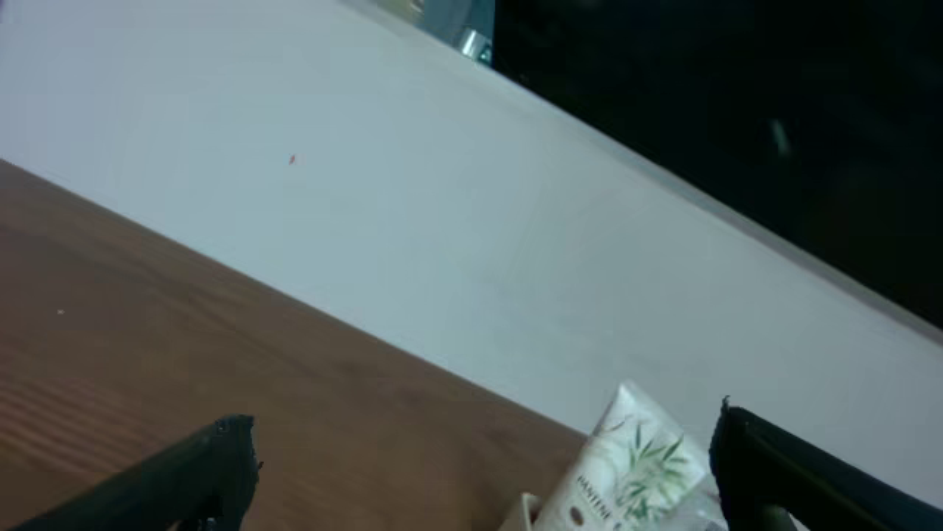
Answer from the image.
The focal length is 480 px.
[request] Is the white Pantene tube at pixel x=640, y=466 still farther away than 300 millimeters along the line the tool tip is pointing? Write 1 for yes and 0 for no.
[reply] 0
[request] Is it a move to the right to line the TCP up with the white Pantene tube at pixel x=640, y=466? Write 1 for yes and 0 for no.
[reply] 1
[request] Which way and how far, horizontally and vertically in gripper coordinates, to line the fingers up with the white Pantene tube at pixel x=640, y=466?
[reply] right: 101 millimeters and down: 167 millimeters
